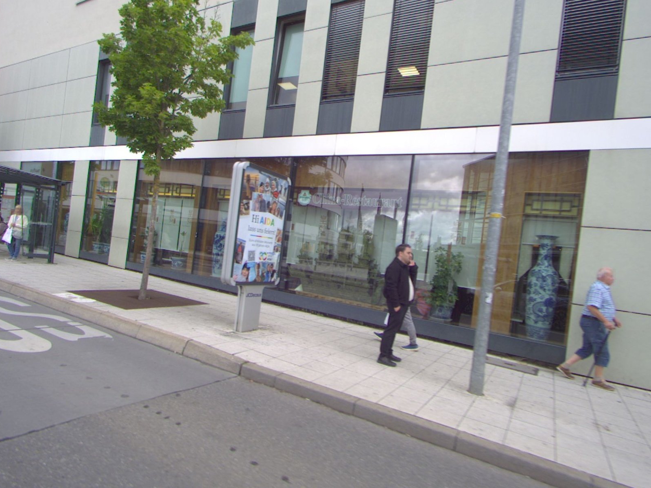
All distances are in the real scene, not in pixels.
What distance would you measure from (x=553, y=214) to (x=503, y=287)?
1.50 m

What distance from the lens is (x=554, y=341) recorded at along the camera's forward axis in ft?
23.3

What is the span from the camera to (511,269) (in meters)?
7.35

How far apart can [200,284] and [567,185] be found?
8.75 meters

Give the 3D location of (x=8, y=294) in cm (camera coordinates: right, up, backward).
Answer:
(-619, -94, -766)

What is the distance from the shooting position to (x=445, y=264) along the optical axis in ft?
25.9

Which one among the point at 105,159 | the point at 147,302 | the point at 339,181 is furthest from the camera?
the point at 105,159

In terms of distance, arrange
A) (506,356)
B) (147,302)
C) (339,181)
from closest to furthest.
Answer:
(506,356) < (147,302) < (339,181)

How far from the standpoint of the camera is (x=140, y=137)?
8.25 m

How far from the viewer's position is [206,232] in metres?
11.2

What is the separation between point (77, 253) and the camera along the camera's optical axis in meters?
14.0

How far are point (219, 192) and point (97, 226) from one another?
5.64 metres

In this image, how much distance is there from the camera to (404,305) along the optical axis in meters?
5.61

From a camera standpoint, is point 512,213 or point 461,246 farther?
point 461,246

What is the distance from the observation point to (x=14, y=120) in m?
17.2

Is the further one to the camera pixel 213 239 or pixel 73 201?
pixel 73 201

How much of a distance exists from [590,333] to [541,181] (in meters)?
2.67

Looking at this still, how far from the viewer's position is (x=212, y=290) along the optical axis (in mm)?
10678

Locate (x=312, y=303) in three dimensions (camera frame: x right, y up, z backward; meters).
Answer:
(-0.31, -1.31, -9.08)

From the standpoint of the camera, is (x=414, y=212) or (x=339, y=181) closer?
(x=414, y=212)

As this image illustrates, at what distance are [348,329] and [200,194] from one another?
610cm

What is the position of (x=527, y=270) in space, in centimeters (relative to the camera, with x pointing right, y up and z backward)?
(370, -47, -747)

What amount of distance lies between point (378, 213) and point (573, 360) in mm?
4551
